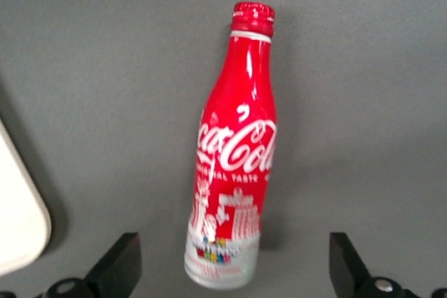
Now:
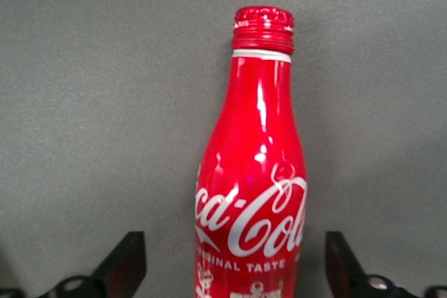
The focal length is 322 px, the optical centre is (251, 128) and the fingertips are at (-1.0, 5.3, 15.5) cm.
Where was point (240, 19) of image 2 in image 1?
[238, 10]
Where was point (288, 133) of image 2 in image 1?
[265, 90]
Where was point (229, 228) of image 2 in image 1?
[221, 150]
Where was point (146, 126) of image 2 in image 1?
[162, 84]
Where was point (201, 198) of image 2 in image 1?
[203, 132]
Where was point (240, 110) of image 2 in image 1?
[234, 72]
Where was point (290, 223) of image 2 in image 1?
[263, 151]
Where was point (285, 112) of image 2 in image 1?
[264, 76]
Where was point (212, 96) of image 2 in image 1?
[213, 64]
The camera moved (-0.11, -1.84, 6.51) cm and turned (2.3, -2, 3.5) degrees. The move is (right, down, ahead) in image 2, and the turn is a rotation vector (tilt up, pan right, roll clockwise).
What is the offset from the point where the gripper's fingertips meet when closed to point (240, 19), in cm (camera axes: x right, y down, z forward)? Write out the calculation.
Same point in image 1: (238, 10)
Lens distortion: small
With the camera's turn undone = (238, 10) rotated by (-2.3, 2, -3.5) degrees = (243, 25)
Disparity in y = 25 - 19 = 6 px, too small to triangulate
Depth ≈ 13.8 cm
Right of the camera = (x - centre x) × depth / focal length = (240 - 251) × 13.8 / 322 = -0.5 cm
Down from the camera = (y - centre y) × depth / focal length = (19 - 128) × 13.8 / 322 = -4.7 cm
Offset = (right, down, depth) - fingertips = (-0.5, -4.7, 13.8) - (-1.0, 5.3, 15.5) = (0.5, -10.0, -1.7) cm
Between the fingers? no
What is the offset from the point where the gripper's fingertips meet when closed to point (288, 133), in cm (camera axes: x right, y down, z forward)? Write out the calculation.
Same point in image 1: (265, 90)
Lens distortion: small
With the camera's turn undone = (265, 90) rotated by (-2.3, 2, -3.5) degrees = (274, 102)
Disparity in y = 102 - 133 = -31 px
Pixels from centre = 102 - 128 = -26 px
Depth = (focal length × move down - pixels from centre × move ahead) / disparity = (322 × (-1.84) - (-26) × 6.51) / (-31) = (-592.48 - (-169.26)) / (-31) = -423.22 / (-31) = 13.7 cm
Right of the camera = (x - centre x) × depth / focal length = (288 - 251) × 13.7 / 322 = 1.6 cm
Down from the camera = (y - centre y) × depth / focal length = (133 - 128) × 13.7 / 322 = 0.2 cm
Offset = (right, down, depth) - fingertips = (1.6, 0.2, 13.7) - (-1.0, 5.3, 15.5) = (2.6, -5.1, -1.8) cm
Between the fingers? no
